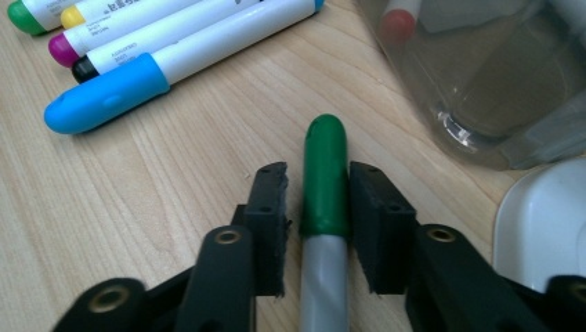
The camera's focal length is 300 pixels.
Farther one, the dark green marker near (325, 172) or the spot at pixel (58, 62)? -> The spot at pixel (58, 62).
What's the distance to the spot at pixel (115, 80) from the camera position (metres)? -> About 0.12 metres.
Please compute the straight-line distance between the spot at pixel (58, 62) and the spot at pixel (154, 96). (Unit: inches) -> About 2 inches.
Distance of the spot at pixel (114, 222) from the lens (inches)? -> About 4 inches.
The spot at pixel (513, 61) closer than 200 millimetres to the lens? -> Yes.
